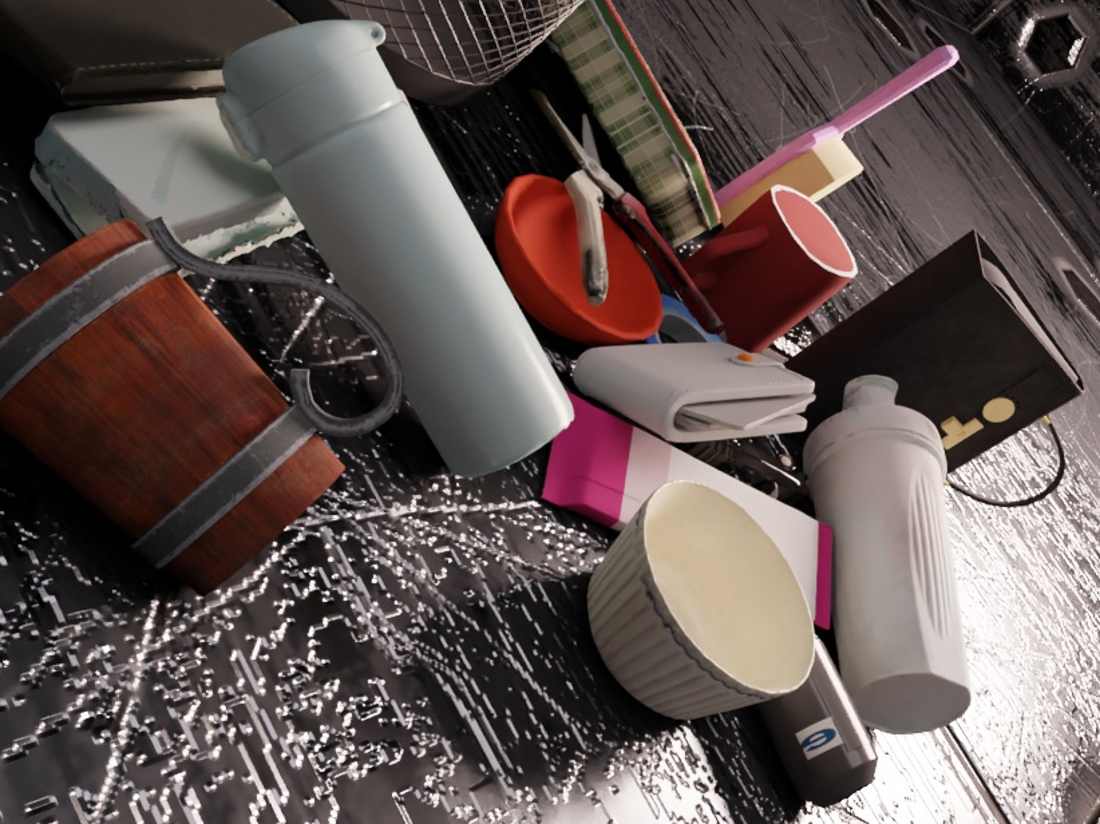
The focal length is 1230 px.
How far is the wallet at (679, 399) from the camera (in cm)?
69.2
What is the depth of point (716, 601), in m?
0.566
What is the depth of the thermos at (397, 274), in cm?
54.6
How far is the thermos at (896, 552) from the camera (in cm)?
77.1
